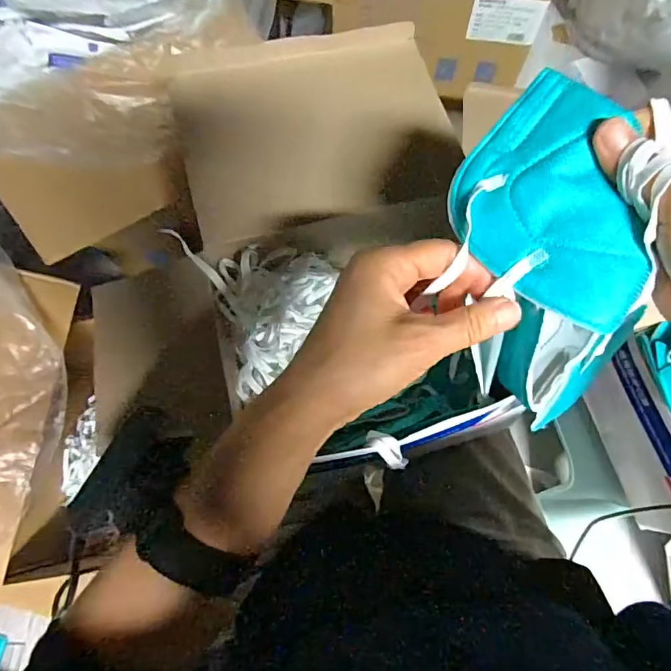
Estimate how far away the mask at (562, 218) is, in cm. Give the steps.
Edge pixels: (461, 162), (650, 276)
Real size ≈ 11.5 cm
Apparent size = √((650 − 461)² + (276 − 162)²) = 221 px
Focal length ≈ 460 px
Depth = focal length × real size / apparent size = 460 × 11.5 / 221 = 23.9 cm
